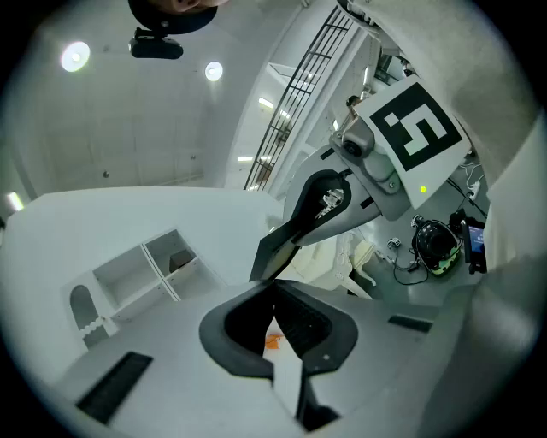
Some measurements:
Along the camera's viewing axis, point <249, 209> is 197.2 centimetres out.
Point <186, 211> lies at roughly 137.8 centimetres from the camera.
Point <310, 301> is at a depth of 6.9 centimetres.
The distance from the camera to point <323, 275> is 115.4 centimetres.
